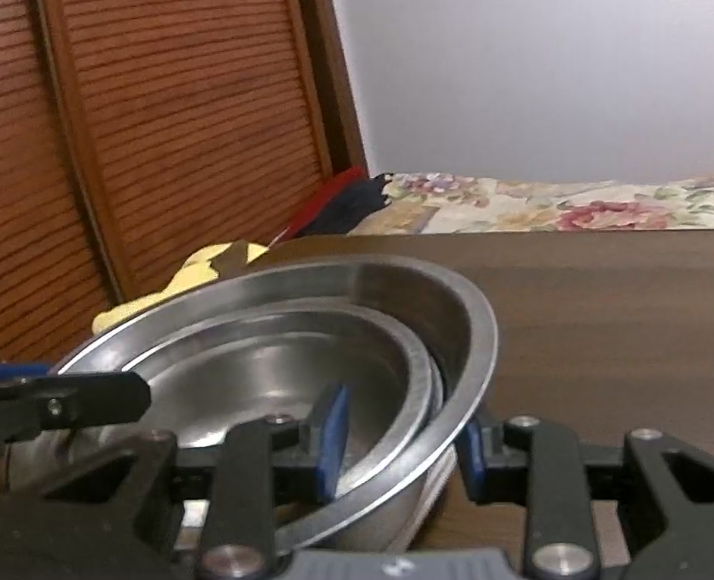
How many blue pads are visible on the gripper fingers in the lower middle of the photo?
There are two blue pads visible.
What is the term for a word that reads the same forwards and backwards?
A palindrome.
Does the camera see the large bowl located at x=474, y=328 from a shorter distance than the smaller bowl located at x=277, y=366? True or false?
true
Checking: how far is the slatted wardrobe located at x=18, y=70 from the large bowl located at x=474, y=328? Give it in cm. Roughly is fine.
95
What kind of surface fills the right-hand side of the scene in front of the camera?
A dark brown tabletop.
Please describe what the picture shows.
The picture shows shiny metal bowls nested together on a brown surface, with slatted wooden doors and floral fabric in the background.
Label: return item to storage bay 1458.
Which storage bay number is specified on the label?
The label specifies storage bay 1458.
